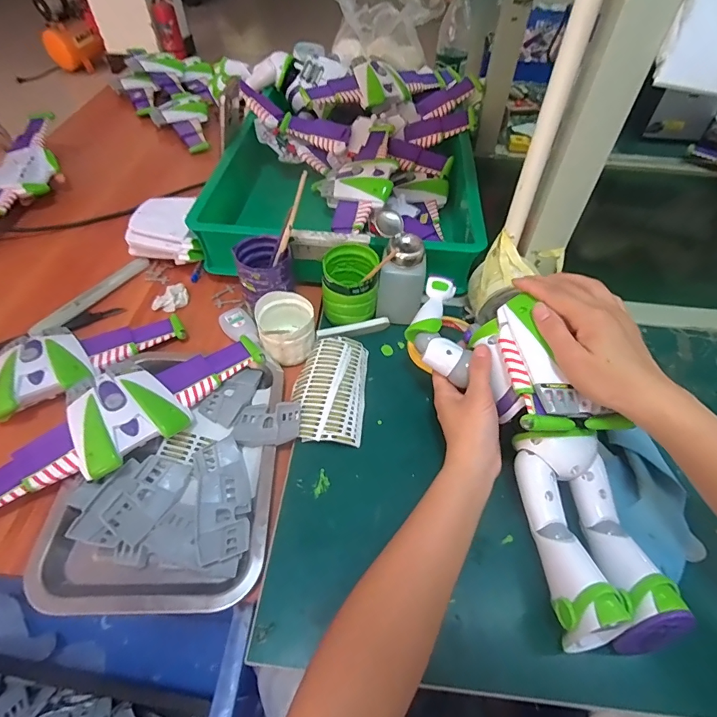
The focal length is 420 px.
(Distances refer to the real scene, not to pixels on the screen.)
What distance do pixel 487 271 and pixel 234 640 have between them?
17.15 inches

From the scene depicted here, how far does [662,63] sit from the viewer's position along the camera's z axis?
0.322 metres

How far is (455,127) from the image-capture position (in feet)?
2.258

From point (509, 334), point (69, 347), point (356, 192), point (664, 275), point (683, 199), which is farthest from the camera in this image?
point (664, 275)

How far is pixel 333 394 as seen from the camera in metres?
0.425

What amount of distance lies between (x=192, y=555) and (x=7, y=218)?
590 millimetres

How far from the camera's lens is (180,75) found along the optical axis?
2.983ft

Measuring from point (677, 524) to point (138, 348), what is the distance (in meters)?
0.565

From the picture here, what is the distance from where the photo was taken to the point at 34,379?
41.6cm

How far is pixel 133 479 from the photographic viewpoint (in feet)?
1.233

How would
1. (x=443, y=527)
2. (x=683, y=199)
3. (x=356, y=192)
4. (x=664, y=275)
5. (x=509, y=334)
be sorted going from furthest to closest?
(x=664, y=275)
(x=683, y=199)
(x=356, y=192)
(x=509, y=334)
(x=443, y=527)

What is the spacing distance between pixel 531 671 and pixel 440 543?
13.0 centimetres

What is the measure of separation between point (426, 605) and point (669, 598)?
16.7 cm

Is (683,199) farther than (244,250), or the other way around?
(683,199)

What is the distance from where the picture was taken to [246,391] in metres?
0.452

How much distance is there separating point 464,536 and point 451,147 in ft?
2.004

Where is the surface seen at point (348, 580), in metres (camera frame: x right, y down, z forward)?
(-0.008, 0.186, 0.348)

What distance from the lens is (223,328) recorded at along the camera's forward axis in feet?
1.646

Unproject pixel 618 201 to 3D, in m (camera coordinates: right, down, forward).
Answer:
(0.793, -0.479, 1.269)

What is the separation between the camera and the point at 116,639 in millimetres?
645

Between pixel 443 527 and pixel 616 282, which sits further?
pixel 616 282

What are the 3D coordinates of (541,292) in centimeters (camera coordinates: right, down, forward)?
(15.2, -5.5, 34.7)

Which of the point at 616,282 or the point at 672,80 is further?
the point at 616,282
